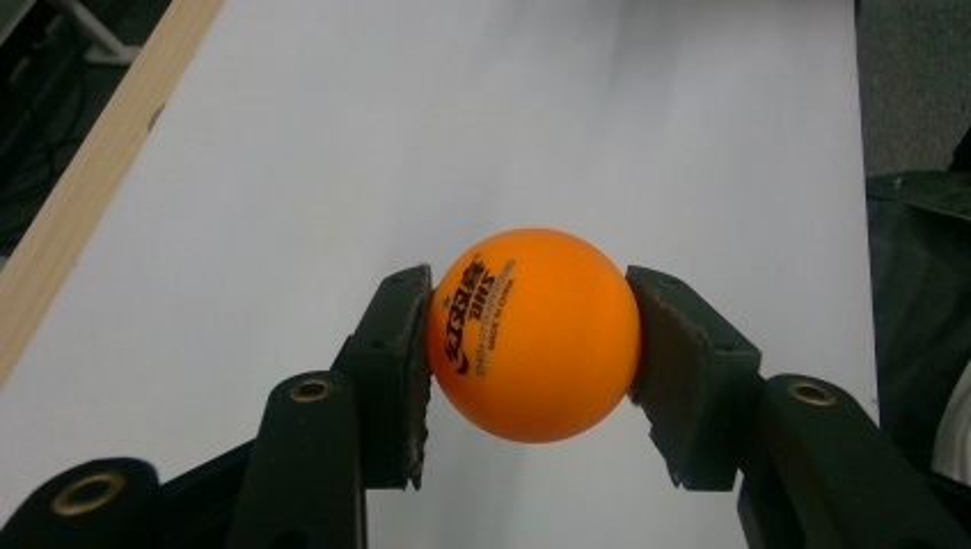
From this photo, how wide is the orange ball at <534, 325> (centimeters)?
About 3.4 centimeters.
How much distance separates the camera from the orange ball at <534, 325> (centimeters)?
About 7.1 centimeters.
